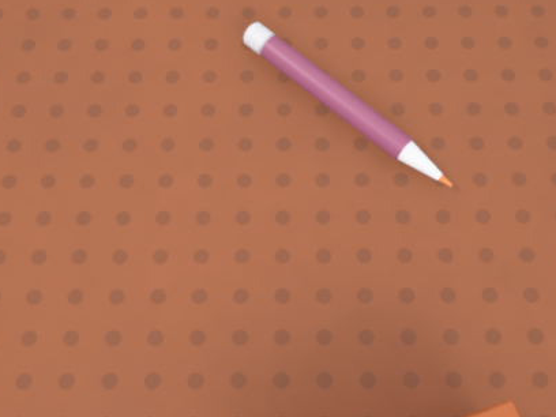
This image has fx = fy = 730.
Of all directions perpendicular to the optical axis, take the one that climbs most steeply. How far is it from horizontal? 20 degrees
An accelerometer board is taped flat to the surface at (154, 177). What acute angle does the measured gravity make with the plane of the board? 90 degrees
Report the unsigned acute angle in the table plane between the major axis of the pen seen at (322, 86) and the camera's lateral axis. 42 degrees
